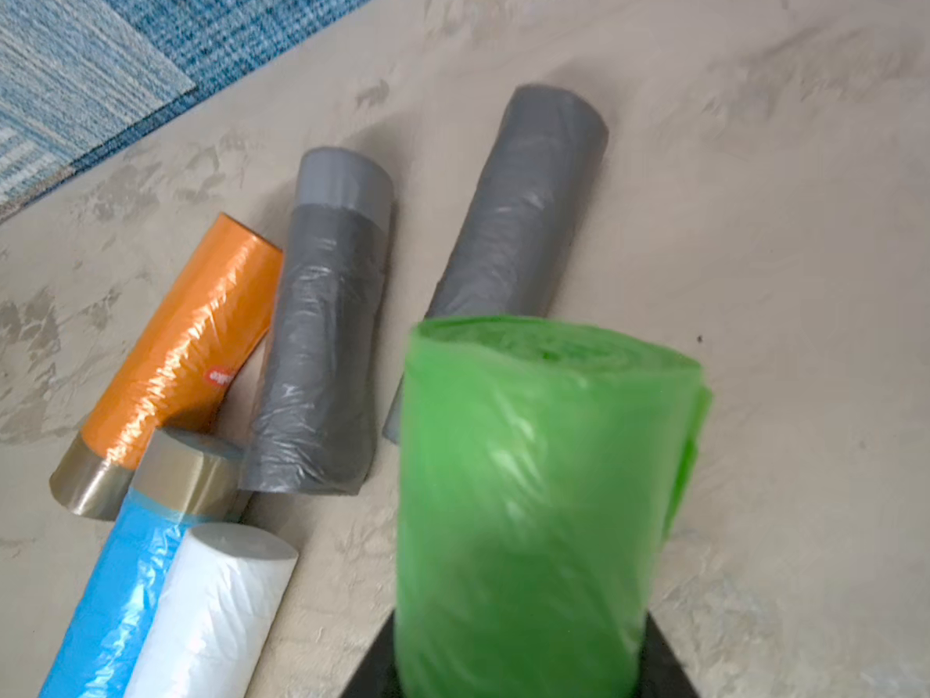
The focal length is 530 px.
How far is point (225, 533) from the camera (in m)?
0.236
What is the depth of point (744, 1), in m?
0.250
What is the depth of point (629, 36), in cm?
26.6
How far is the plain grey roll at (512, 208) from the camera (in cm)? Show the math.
Physical size: about 4.5 cm
Opposite edges: (474, 194), (574, 233)
Apparent size = sqrt((574 - 474)^2 + (233 - 194)^2) = 107 px
Distance from the camera = focal length * physical size / apparent size = 530 * 4.5 / 107 = 22.3 cm
